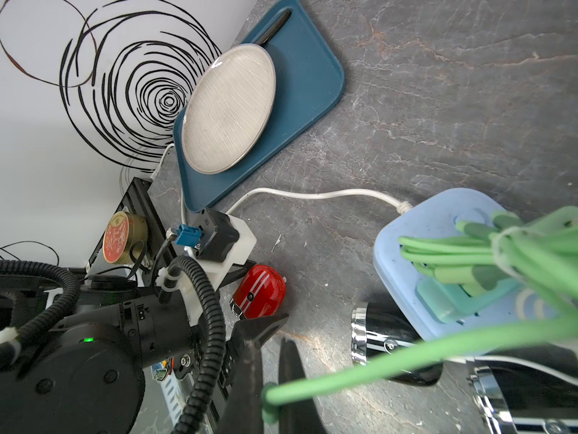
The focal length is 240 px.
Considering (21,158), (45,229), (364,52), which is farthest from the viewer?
(45,229)

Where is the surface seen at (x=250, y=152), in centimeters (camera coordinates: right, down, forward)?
(-6.0, -8.9, 35.9)

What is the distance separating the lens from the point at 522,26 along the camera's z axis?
0.756ft

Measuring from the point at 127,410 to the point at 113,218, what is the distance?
44.3cm

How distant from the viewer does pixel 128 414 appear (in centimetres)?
12.5

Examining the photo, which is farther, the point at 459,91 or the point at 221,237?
the point at 459,91

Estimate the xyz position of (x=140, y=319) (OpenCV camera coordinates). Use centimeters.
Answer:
(-12.2, 7.9, 19.0)

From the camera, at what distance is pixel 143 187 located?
20.93 inches

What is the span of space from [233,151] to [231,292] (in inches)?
7.59

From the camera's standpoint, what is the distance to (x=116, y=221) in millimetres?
458

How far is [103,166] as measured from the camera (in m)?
0.488

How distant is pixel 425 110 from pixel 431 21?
95 millimetres

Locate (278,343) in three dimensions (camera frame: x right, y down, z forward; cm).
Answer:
(-1.4, 14.0, 28.9)

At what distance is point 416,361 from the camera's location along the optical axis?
6.6 cm

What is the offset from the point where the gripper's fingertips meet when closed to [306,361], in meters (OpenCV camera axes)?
(0.025, 0.097, 0.174)

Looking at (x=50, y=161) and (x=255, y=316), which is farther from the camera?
(x=50, y=161)

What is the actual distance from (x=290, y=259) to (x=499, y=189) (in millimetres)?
206

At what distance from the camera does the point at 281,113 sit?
1.138 ft

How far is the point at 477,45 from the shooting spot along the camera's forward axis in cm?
24.5

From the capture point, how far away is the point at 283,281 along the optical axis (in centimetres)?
29.0

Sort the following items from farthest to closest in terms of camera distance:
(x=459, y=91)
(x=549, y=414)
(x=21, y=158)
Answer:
1. (x=21, y=158)
2. (x=459, y=91)
3. (x=549, y=414)

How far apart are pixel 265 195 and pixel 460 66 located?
0.244 metres

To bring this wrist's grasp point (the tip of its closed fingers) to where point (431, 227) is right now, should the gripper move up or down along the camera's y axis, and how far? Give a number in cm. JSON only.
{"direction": "up", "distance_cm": 4.2}

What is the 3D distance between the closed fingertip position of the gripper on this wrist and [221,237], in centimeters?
10.6

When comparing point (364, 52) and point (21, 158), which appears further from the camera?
point (21, 158)

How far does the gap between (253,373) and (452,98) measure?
28.3 centimetres

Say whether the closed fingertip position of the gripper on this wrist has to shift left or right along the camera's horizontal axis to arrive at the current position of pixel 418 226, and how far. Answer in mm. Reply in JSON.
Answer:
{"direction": "right", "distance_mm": 113}
